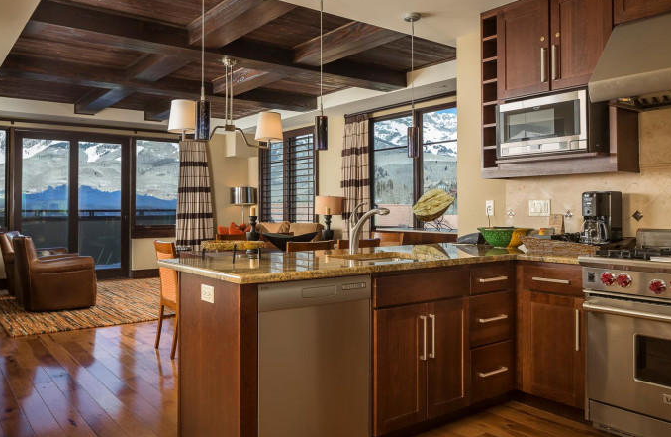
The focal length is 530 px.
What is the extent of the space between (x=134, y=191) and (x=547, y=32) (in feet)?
24.4

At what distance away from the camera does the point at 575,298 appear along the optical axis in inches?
112

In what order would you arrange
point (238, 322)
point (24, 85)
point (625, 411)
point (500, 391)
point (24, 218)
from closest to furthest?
point (238, 322), point (625, 411), point (500, 391), point (24, 85), point (24, 218)

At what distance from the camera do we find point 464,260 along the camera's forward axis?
2.85 m

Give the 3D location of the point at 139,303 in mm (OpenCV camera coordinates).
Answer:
(-2440, 1059, 6628)

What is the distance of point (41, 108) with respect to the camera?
762 centimetres

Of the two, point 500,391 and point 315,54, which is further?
point 315,54

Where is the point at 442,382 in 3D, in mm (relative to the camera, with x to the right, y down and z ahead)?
(563, 862, 2769)

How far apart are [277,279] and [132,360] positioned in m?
2.58

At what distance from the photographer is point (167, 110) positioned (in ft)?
25.9

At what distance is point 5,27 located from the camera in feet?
13.2

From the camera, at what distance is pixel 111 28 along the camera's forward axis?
4.38 m

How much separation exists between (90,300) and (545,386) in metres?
5.32

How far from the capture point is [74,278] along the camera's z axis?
6252 millimetres

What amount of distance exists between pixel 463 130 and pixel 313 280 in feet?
8.43

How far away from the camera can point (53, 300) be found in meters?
6.14

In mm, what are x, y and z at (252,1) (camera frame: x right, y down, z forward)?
(-612, -1607, 3987)

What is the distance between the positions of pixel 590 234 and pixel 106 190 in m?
7.83

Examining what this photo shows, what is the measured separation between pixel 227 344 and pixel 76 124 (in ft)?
24.9

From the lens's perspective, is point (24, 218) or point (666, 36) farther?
point (24, 218)

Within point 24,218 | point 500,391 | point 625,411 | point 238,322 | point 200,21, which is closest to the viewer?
point 238,322

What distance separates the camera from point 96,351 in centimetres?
442

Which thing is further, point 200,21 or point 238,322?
point 200,21
